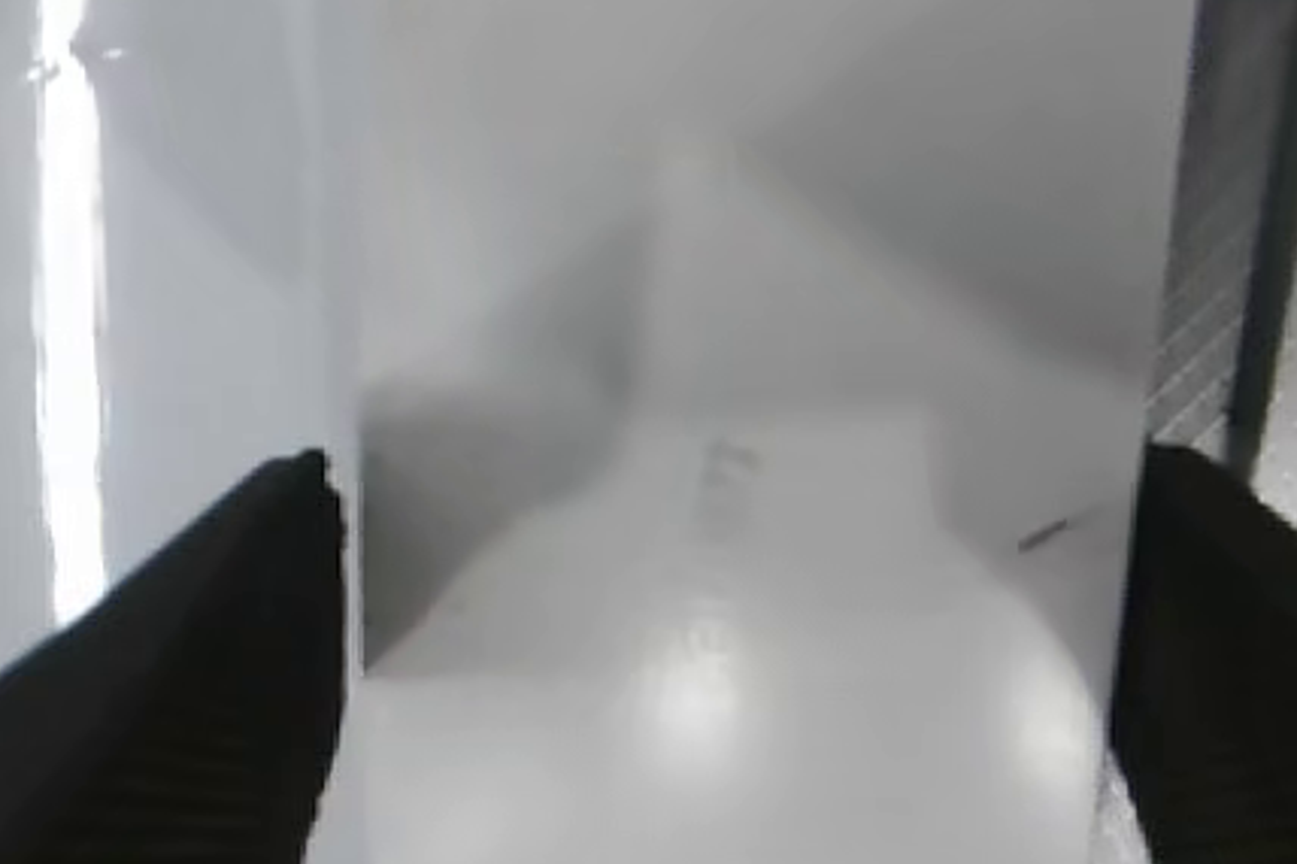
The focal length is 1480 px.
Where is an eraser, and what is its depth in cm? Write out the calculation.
Location: (774, 259)
Endpoints: (364, 343), (1145, 371)
Apparent span = √((1145 − 364)² + (371 − 343)²) = 782 px
Physical span ≈ 5.7 cm
Depth = focal length × physical span ÷ apparent span = 1480 × 5.7 ÷ 782 = 10.8 cm
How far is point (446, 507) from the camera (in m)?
0.11
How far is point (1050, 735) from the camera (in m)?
0.12
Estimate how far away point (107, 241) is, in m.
0.16
